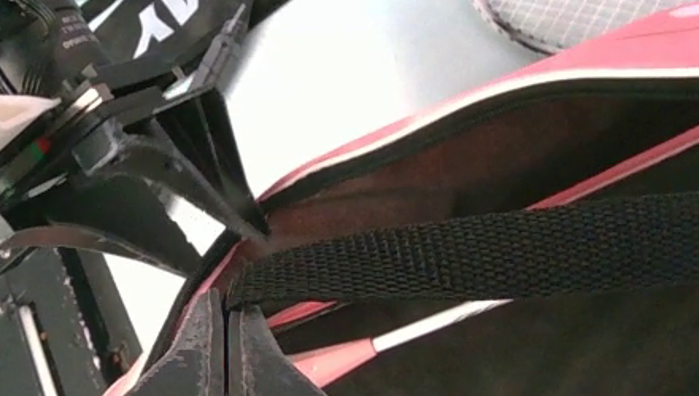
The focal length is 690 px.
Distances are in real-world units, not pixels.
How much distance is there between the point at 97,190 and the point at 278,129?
251mm

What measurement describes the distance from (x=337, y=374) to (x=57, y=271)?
31.6 centimetres

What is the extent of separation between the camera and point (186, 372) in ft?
0.309

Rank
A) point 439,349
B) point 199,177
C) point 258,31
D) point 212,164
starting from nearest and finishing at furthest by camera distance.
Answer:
point 199,177 → point 212,164 → point 439,349 → point 258,31

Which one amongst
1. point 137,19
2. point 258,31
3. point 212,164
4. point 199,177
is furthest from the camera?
point 137,19

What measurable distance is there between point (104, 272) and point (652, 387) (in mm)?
406

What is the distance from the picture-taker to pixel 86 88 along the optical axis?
0.244 metres

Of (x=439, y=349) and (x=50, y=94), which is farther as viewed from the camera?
(x=439, y=349)

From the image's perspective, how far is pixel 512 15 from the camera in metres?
0.497

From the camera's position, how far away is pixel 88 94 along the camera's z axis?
0.789ft

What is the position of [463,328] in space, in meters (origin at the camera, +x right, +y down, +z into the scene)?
(0.059, 0.071, 0.381)

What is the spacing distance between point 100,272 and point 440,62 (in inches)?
12.58

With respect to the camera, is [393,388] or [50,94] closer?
[50,94]

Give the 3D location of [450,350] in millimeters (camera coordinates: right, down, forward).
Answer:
(53, 83, 380)

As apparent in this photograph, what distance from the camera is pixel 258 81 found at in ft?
1.838

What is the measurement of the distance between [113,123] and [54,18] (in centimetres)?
6.4

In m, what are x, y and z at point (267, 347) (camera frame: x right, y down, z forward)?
(-0.013, 0.024, 0.107)

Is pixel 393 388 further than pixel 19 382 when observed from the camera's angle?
No

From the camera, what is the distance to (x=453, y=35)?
0.509 meters

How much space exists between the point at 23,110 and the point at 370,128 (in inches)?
11.87

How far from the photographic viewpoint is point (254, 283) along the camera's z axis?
143mm

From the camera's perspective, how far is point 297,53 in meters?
0.556

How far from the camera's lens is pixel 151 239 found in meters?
0.320
